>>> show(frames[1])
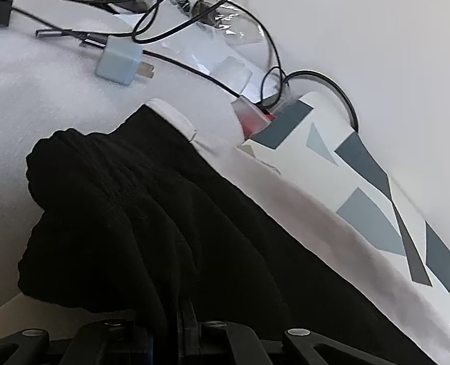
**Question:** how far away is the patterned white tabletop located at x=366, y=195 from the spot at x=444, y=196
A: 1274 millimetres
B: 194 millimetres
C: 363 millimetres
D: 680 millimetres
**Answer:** B

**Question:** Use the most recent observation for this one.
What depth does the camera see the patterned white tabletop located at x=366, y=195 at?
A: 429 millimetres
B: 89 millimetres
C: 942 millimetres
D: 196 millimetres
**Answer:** A

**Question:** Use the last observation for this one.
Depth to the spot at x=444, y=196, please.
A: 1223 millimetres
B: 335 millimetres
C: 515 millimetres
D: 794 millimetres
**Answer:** C

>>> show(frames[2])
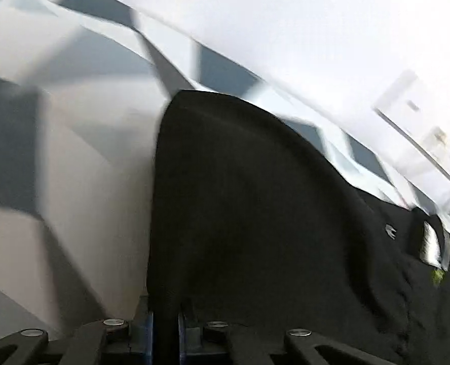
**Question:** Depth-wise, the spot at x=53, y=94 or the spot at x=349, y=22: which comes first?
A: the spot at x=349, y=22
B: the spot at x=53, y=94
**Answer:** B

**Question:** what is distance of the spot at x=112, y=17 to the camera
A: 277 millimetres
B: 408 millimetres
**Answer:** B

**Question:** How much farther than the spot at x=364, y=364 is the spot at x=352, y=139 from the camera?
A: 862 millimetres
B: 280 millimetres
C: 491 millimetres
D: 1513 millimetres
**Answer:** C

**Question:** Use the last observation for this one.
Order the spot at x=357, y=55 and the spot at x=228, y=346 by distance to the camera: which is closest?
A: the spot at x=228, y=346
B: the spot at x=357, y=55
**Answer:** A

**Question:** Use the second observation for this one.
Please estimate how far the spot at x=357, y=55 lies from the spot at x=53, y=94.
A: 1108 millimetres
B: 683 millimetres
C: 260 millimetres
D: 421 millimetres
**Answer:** D

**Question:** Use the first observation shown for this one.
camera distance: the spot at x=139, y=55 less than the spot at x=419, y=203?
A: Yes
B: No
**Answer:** A

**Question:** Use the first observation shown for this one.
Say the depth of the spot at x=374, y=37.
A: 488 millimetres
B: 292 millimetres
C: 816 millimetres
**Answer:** A

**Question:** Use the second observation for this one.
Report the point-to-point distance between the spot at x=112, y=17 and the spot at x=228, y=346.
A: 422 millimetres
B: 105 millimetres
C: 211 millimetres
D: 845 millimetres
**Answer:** A

